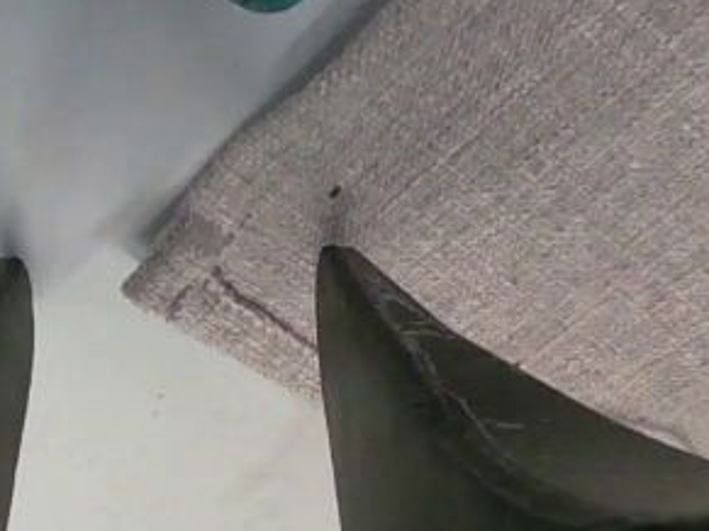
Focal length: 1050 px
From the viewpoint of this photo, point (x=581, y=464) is 8.0 cm away.
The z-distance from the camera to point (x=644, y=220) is 16.7 cm.
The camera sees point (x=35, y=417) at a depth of 16.8 cm.
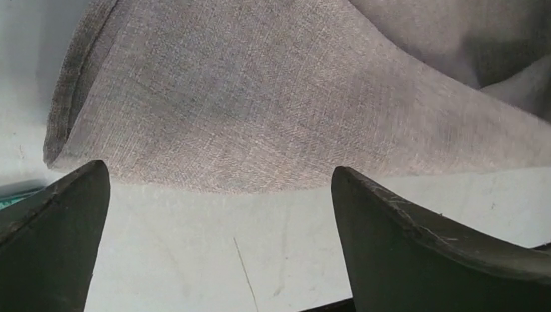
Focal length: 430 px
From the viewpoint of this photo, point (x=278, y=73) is 18.5 cm away.
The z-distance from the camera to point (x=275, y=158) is 19.3 cm.
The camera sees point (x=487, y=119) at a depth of 24.6 cm.
